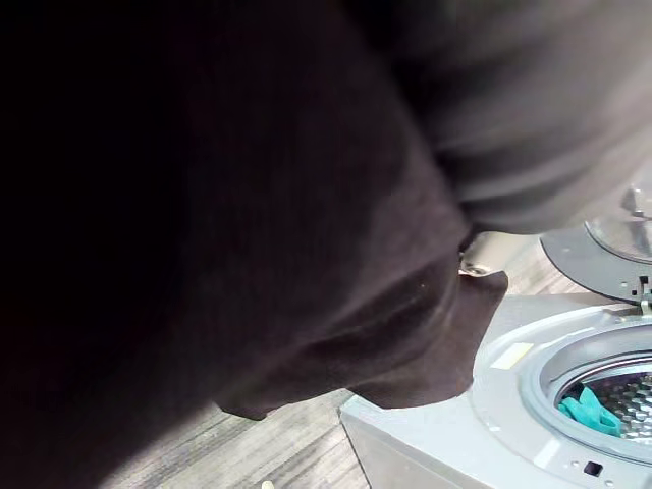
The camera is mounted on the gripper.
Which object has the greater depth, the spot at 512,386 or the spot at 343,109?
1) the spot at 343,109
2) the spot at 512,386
2
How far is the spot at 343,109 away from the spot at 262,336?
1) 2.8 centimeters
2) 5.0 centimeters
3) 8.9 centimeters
2
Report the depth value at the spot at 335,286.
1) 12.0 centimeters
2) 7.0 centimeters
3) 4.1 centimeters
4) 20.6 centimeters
2
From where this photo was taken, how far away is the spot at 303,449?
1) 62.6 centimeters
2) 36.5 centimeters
1
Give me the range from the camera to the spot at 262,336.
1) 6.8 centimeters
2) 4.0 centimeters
1
